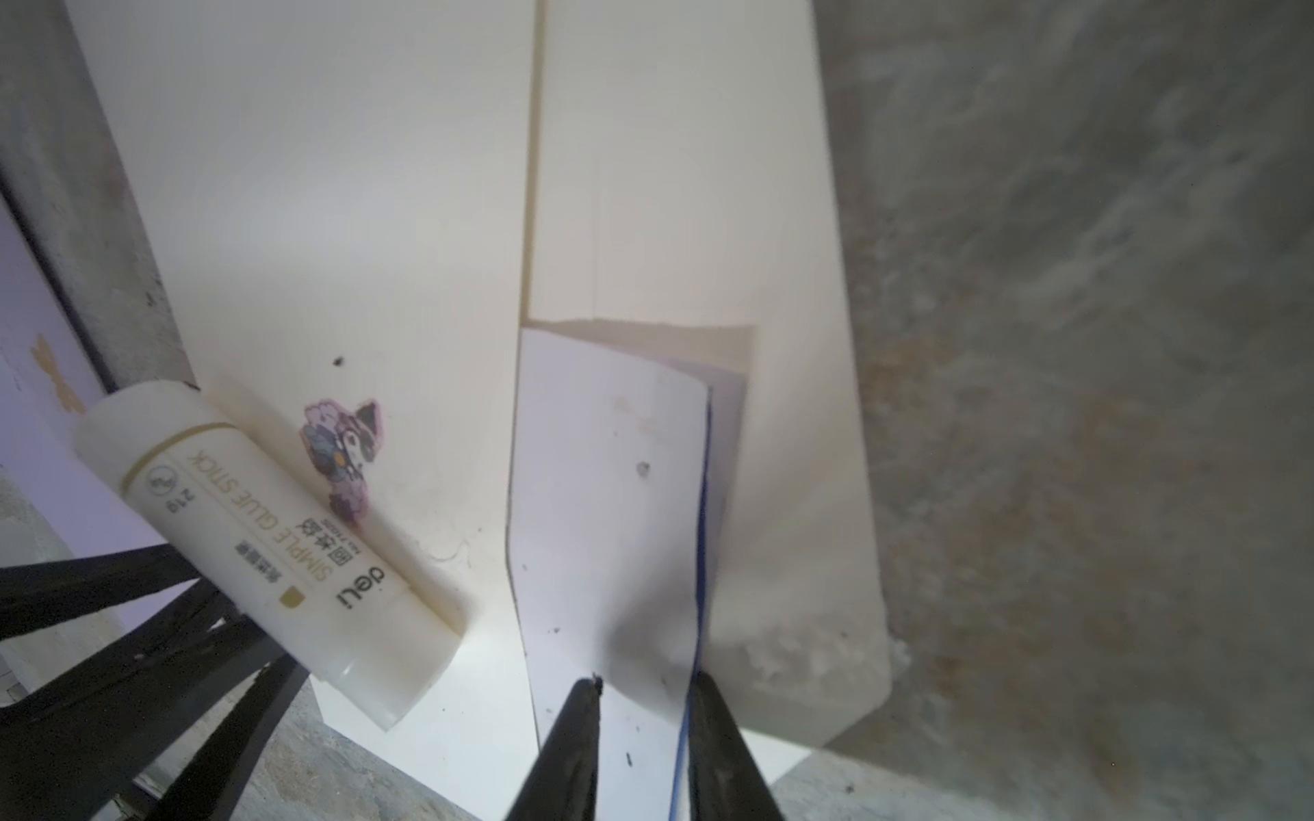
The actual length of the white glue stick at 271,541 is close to 92 millimetres.
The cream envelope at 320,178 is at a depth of 85 millimetres.
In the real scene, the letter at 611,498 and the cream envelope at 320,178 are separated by 77 millimetres, point to point.
